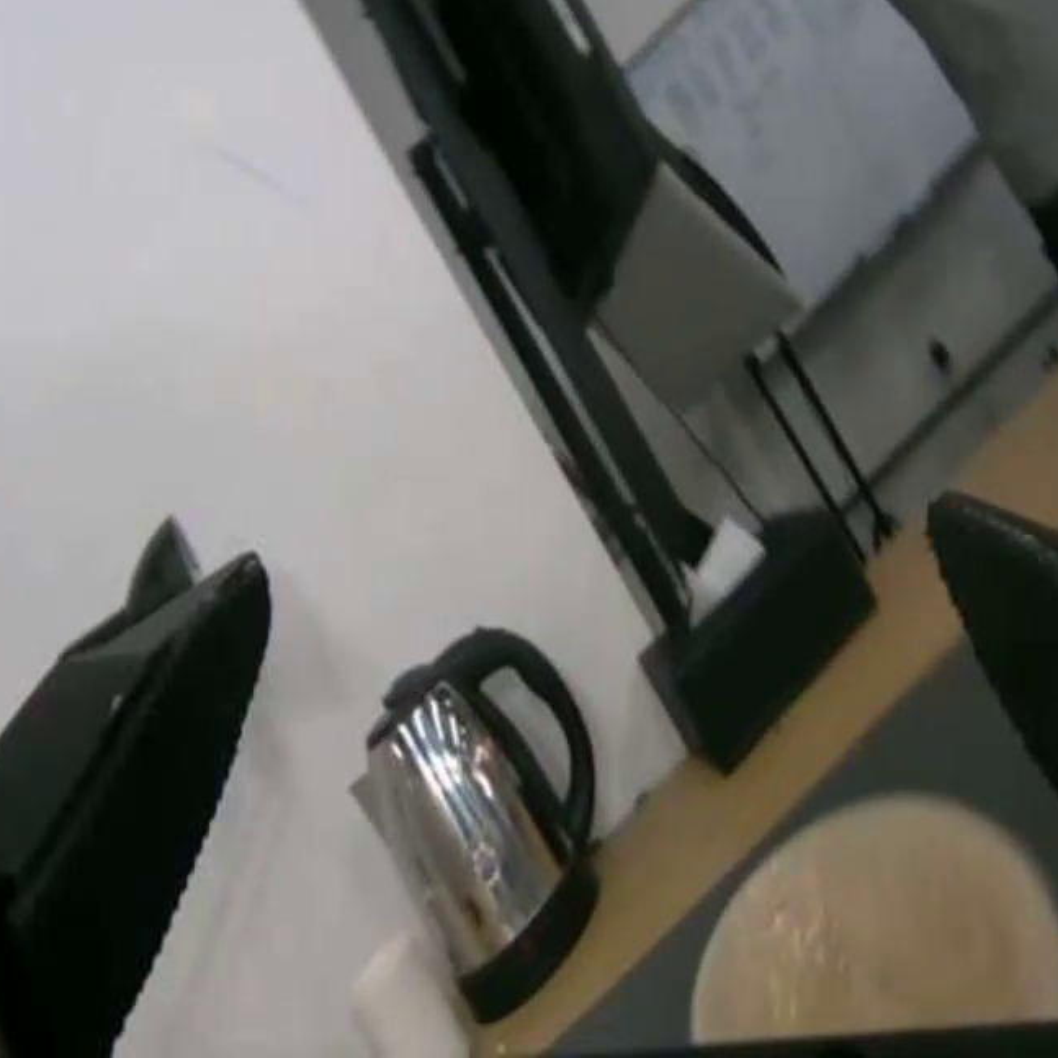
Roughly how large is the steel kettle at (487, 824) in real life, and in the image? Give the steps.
Physical span ≈ 19.6 cm
Edge pixels: (399, 869), (593, 772)
Span in the image = √((593 − 399)² + (869 − 772)²) = 217 px
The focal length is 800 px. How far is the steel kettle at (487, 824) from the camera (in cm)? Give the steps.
Distance from the camera = focal length × physical span ÷ span in the image = 800 × 19.6 ÷ 217 = 72.3 cm
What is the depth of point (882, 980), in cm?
35.8
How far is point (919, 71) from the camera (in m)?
2.777
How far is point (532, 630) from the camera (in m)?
0.845
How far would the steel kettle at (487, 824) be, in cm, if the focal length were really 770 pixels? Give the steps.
Distance from the camera = focal length × physical span ÷ span in the image = 770 × 19.6 ÷ 217 = 69.5 cm
